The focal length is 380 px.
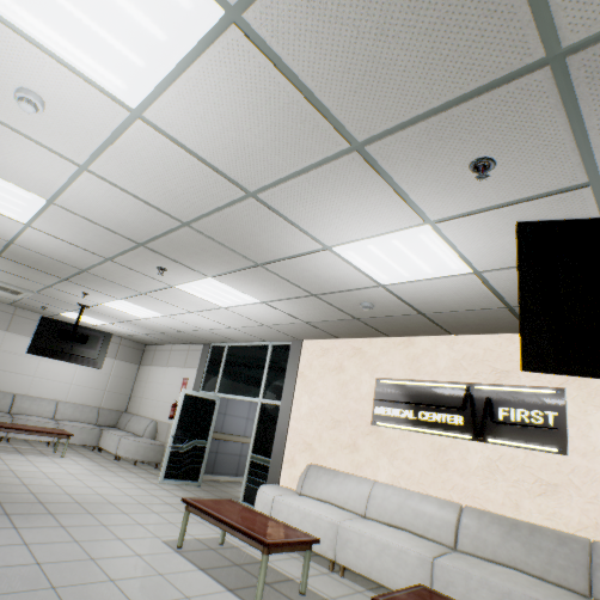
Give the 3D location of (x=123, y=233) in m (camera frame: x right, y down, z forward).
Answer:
(-1.99, -0.74, 4.16)

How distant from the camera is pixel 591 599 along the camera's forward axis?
3.81 metres

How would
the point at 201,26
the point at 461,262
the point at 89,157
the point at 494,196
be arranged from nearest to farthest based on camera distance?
1. the point at 201,26
2. the point at 494,196
3. the point at 89,157
4. the point at 461,262

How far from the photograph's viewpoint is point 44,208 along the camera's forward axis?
3898 millimetres

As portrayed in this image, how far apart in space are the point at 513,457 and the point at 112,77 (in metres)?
5.48

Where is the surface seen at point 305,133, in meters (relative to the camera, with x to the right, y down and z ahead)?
(0.02, -1.01, 2.34)

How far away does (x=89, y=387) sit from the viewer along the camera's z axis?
36.0ft

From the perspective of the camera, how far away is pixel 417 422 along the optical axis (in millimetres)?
5596

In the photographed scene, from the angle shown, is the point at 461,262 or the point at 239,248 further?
the point at 239,248

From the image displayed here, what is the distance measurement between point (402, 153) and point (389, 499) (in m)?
4.66

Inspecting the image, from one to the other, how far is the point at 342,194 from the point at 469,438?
12.7 ft

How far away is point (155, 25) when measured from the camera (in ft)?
5.92

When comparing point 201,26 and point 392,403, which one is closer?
point 201,26

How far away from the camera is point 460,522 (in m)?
4.65

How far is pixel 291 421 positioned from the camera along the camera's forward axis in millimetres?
7190

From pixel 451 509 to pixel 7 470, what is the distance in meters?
7.09

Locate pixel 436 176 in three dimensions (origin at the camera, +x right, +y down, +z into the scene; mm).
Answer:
(872, -798, 2543)

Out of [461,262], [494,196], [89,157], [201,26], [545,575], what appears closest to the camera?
[201,26]

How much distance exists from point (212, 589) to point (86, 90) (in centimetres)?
431

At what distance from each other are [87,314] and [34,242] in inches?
186

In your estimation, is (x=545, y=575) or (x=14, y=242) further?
(x=14, y=242)

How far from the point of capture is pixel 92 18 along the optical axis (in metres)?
1.81

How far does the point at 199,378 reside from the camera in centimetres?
970
